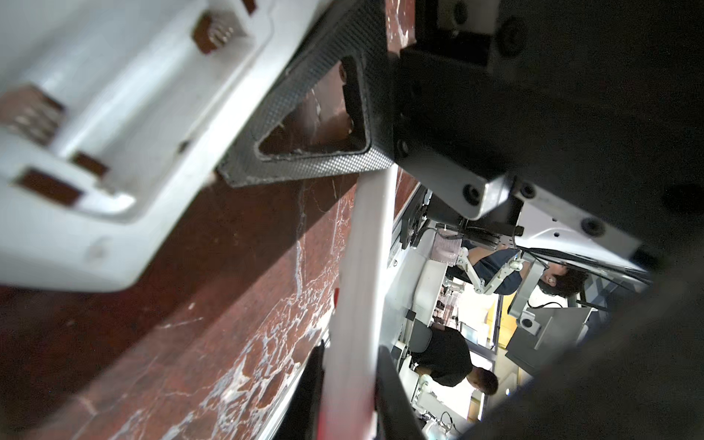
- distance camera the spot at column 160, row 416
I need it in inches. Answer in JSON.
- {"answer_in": 3.9}
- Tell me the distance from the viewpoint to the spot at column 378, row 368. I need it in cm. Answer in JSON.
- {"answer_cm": 7.5}
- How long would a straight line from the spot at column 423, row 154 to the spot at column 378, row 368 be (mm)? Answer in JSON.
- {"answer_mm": 76}
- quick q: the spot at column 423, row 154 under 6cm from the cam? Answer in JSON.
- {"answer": false}
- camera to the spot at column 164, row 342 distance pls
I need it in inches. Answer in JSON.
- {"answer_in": 3.5}
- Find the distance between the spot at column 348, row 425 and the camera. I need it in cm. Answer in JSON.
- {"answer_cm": 6.5}
